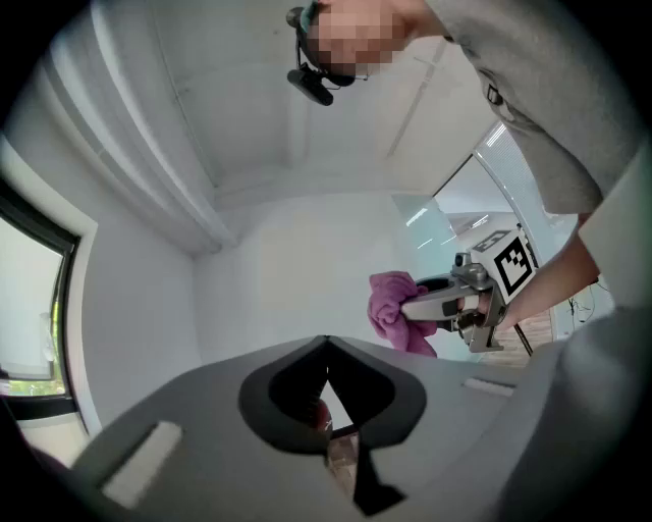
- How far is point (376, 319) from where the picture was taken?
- 17.6 cm.
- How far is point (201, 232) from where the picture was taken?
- 134.1 cm.
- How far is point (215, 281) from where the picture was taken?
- 131.5 cm.
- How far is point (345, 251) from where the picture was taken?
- 160.0 cm.
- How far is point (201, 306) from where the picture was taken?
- 120.6 cm.
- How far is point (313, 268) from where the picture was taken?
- 148.6 cm.
